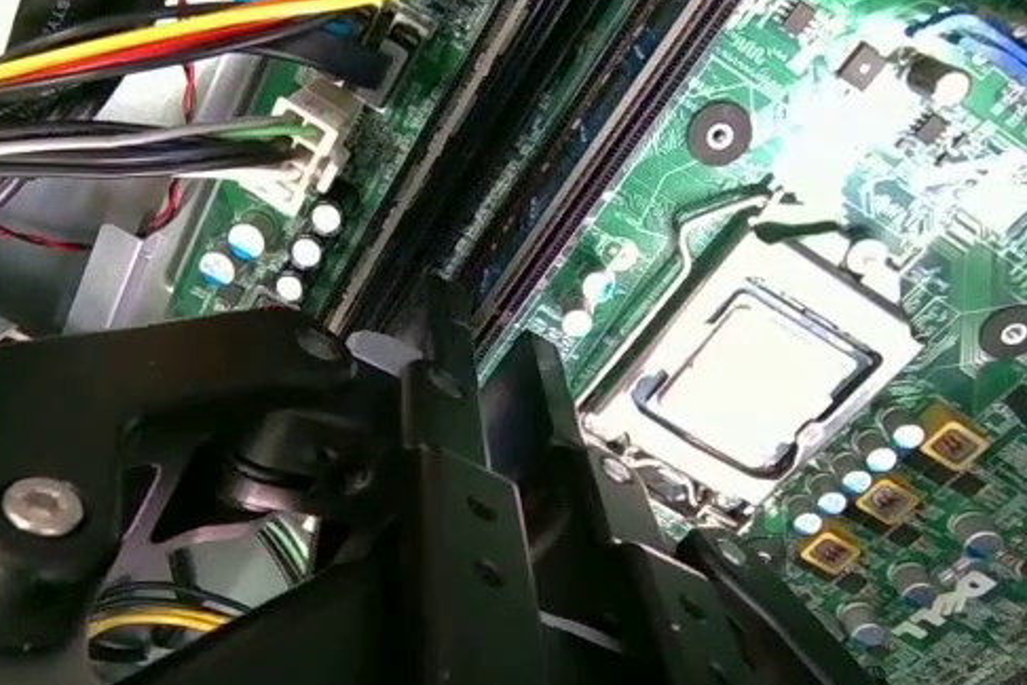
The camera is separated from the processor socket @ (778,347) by 6.8in.
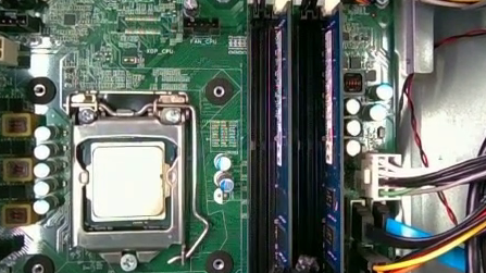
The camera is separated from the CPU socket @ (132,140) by 7.1in.
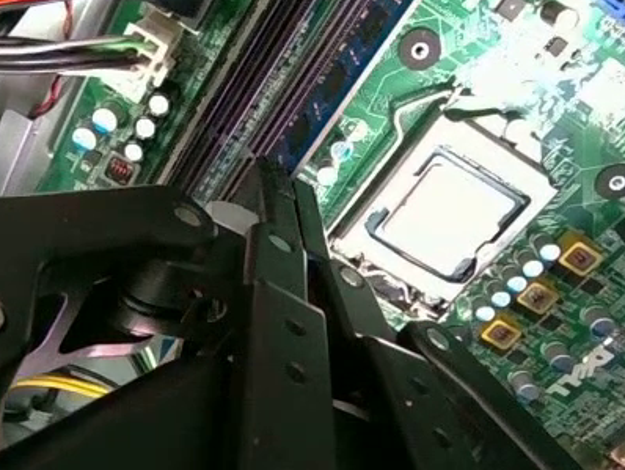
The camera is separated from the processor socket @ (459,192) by 7.6in.
